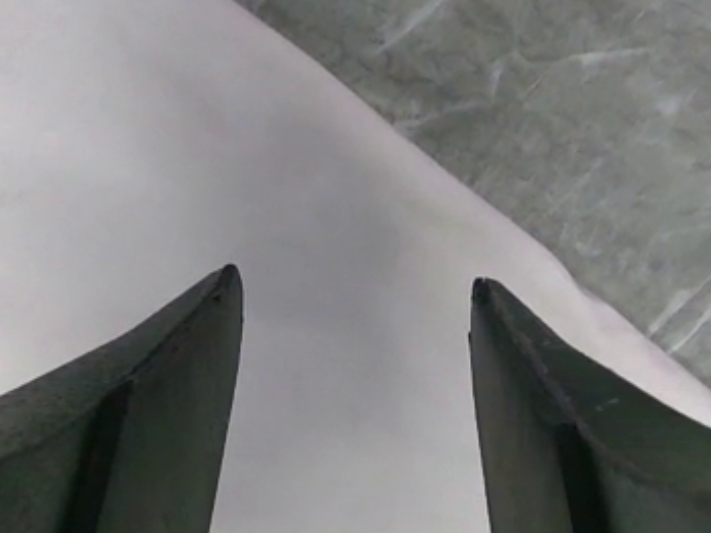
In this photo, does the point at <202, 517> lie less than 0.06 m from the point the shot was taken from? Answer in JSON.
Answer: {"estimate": false}
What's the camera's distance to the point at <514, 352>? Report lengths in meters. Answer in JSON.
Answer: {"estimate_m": 0.106}
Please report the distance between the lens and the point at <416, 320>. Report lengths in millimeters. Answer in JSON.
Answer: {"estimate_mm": 235}
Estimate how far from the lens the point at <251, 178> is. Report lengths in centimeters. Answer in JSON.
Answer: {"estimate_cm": 20.8}
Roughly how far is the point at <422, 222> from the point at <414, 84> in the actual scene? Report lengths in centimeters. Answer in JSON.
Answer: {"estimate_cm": 3.9}
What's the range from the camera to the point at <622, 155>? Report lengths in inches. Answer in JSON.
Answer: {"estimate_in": 9.1}
